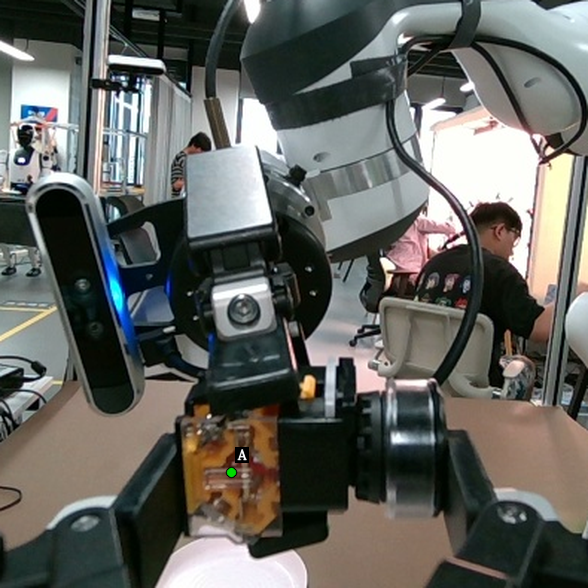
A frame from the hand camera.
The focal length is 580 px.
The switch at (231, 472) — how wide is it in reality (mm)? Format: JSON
{"value_mm": 23}
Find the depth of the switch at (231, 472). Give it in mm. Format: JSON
{"value_mm": 140}
